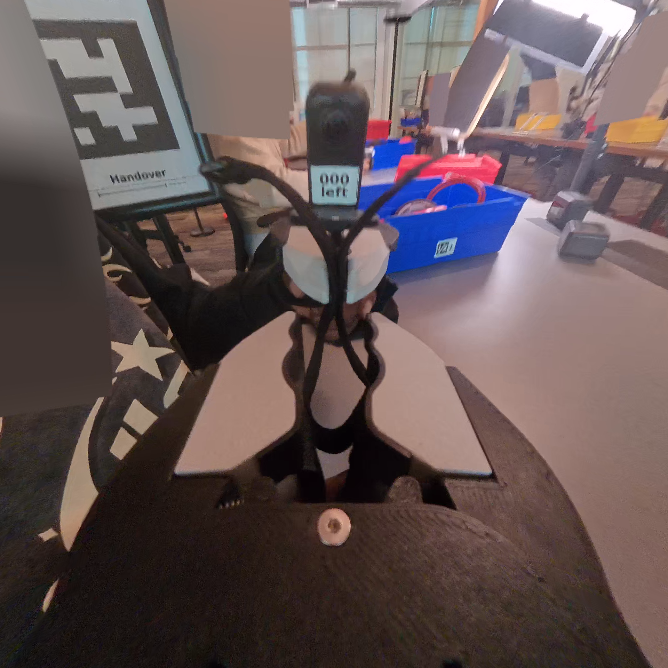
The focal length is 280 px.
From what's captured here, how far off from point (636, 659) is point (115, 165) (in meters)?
0.641

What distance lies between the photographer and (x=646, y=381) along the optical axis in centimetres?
30.2

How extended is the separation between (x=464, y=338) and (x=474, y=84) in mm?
1148

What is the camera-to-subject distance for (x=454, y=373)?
0.091m

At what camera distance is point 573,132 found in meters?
1.976

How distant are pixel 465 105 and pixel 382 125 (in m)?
0.916

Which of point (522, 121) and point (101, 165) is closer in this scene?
point (101, 165)

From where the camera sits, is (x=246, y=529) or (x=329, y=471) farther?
(x=329, y=471)

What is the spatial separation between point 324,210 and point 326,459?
215 mm

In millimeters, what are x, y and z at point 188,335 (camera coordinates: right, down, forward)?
(-179, 2, 344)

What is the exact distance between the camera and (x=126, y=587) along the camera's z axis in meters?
0.043

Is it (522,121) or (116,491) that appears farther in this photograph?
(522,121)

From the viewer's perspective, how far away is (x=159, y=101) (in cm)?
43.4

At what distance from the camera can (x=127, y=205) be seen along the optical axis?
0.471 meters

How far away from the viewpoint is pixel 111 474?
0.646 feet

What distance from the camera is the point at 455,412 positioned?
0.078 meters

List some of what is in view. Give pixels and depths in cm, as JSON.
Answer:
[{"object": "blue bin", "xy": [452, 228], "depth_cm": 48.0}]

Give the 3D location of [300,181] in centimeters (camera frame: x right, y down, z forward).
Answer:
(-10.6, -48.2, 88.5)
